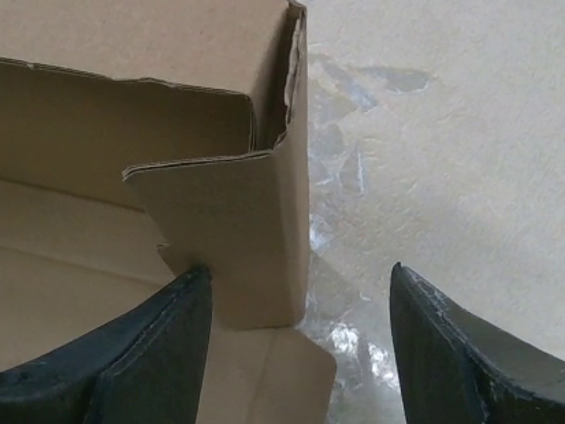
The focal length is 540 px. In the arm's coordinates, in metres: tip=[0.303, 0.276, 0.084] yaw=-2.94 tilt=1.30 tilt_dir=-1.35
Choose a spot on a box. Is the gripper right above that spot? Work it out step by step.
Box: pixel (144, 78)
Where the gripper would land: (301, 302)
Offset right in the picture ≈ -0.026 m
Offset up in the picture ≈ 0.022 m
Picture right, in the arm's axes = (cos(yaw), sin(yaw)) = (cos(-2.94), sin(-2.94)) = (-0.980, -0.200)
Picture up, in the arm's axes = (-sin(yaw), cos(yaw)) = (0.200, -0.980)
Move = offset right × picture right + offset up × picture up = -0.026 × (-0.980, -0.200) + 0.022 × (0.200, -0.980) = (0.030, -0.016) m
New position = tip + move = (0.303, 0.276) + (0.030, -0.016) = (0.333, 0.260) m
Distance to move = √(0.030² + (-0.016)²) = 0.034 m
Lined up (within 0.02 m)? 0.034 ≥ 0.02, so no
